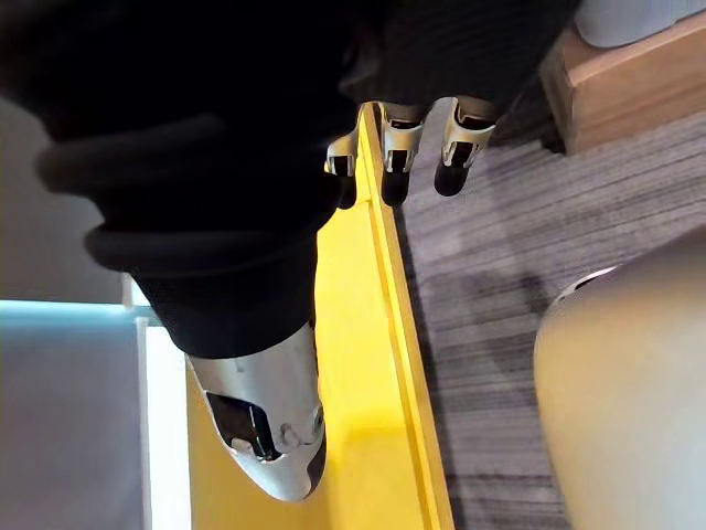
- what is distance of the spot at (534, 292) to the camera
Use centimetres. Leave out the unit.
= 54.1
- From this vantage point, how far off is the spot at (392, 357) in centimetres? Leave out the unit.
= 43.5
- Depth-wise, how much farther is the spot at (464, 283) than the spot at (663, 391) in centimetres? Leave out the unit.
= 52.2
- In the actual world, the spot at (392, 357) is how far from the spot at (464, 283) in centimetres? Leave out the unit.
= 24.5
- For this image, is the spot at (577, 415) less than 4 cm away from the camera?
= No
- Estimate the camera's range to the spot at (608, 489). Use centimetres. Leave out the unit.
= 8.4
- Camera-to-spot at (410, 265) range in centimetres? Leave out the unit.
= 65.7
